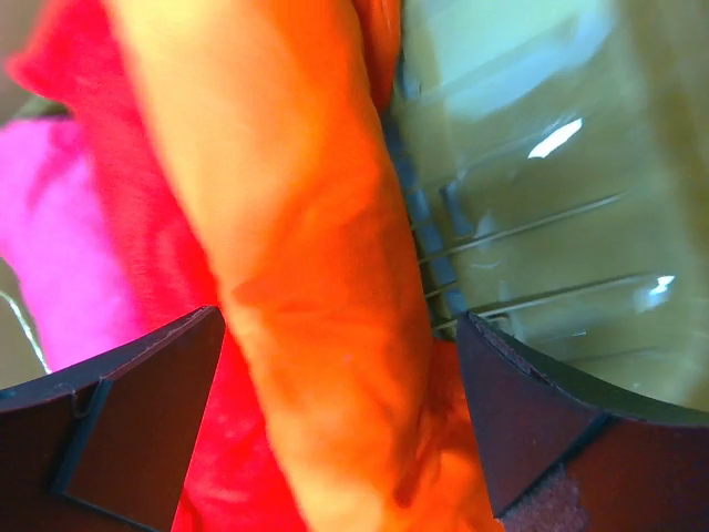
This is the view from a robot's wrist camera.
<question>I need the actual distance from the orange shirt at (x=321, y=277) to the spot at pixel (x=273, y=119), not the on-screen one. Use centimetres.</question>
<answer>5.3</answer>
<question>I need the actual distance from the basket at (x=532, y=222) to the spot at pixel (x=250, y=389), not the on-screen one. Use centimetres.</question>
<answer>14.0</answer>
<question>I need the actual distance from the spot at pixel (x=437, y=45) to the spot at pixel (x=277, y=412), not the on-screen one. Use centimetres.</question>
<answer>15.7</answer>
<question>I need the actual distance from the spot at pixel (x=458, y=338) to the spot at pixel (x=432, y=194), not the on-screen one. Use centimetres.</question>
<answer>7.0</answer>
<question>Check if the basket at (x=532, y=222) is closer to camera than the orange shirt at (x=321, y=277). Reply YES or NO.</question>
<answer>NO.</answer>
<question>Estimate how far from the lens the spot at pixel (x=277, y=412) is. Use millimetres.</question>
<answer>161</answer>
